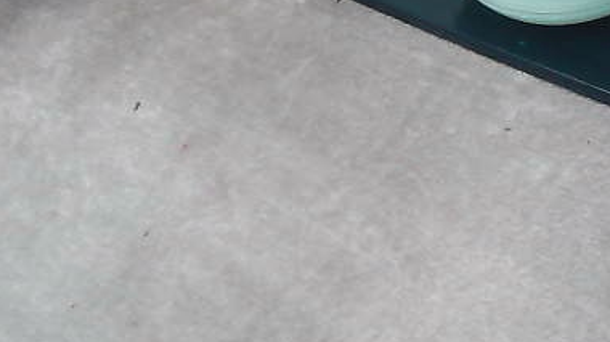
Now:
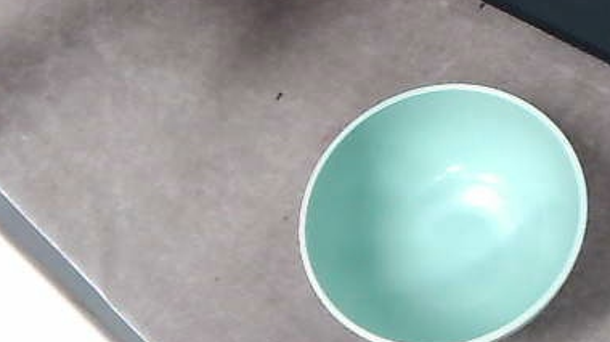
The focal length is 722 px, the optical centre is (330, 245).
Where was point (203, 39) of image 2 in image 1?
[57, 53]
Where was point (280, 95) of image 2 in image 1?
[138, 105]
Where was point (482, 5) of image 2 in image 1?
out of view
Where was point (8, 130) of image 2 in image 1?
out of view
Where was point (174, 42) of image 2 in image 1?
[27, 59]
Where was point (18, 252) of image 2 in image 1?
out of view
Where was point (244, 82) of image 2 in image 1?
[101, 95]
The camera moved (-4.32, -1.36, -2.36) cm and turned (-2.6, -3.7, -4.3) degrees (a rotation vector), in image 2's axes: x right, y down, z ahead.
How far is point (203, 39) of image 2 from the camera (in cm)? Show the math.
In image 1: (57, 53)
Lens distortion: small
With the camera's turn undone = (57, 53) rotated by (2.6, 3.7, 4.3) degrees = (122, 4)
Shift in x = 122 - 203 = -81 px
Pixels from centre = 122 - 330 = -208 px
Depth = (focal length * move right - pixels from centre * move ahead) / shift = (722 * (-4.32) - (-208) * (-2.36)) / (-81) = (-3119.04 - 490.88) / (-81) = -3609.92 / (-81) = 44.6 cm
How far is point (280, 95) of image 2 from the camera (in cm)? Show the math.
In image 1: (138, 105)
Lens distortion: small
With the camera's turn undone = (138, 105) rotated by (2.6, 3.7, 4.3) degrees = (198, 61)
Shift in x = 198 - 280 = -82 px
Pixels from centre = 198 - 330 = -132 px
Depth = (focal length * move right - pixels from centre * move ahead) / shift = (722 * (-4.32) - (-132) * (-2.36)) / (-82) = (-3119.04 - 311.52) / (-82) = -3430.56 / (-82) = 41.8 cm
